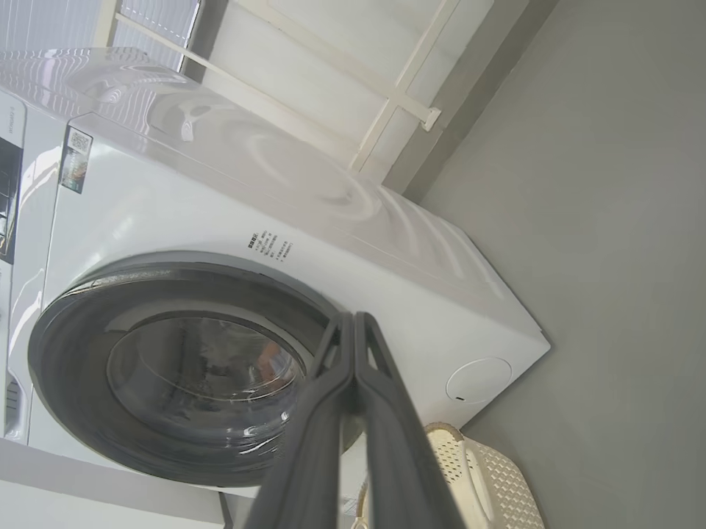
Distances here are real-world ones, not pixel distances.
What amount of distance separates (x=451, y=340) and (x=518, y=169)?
481 millimetres

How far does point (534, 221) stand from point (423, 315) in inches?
14.30

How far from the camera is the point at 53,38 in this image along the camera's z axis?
960 millimetres

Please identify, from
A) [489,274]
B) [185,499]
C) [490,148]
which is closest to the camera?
[489,274]

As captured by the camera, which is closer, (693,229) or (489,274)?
(693,229)

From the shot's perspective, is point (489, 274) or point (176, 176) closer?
point (176, 176)

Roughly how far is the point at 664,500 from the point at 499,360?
23.0 cm

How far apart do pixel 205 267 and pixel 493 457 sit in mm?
446

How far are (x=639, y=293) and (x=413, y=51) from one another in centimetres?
88.4

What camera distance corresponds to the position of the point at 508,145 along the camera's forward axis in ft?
2.798

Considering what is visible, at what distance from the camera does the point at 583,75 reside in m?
0.718

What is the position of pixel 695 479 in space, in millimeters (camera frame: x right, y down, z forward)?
(343, 216, 348)

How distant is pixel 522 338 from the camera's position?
1.704 feet

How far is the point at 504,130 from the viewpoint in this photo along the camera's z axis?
0.885 m

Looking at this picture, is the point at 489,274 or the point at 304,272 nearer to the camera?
the point at 304,272

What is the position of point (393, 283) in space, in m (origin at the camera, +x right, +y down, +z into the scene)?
(0.050, 0.024, 0.449)

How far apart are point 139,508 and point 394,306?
180.2cm

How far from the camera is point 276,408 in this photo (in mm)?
613

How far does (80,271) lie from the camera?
1.321ft

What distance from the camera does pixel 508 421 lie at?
0.575 metres

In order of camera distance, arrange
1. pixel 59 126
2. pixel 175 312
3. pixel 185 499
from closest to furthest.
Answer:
1. pixel 59 126
2. pixel 175 312
3. pixel 185 499

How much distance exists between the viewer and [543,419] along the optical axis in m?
0.523

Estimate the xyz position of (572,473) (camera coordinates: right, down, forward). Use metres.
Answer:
(0.282, 0.270, 0.458)
